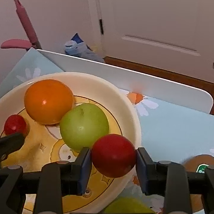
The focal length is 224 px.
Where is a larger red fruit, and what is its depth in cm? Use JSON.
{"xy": [113, 155], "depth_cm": 13.0}
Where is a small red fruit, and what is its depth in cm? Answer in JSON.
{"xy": [15, 124], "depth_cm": 25.3}
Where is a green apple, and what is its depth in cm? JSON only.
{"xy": [84, 127], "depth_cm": 21.8}
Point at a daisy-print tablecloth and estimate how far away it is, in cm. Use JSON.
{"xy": [183, 131], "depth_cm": 25.8}
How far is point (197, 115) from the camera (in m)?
0.268
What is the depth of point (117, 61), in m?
1.505
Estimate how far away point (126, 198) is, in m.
0.175
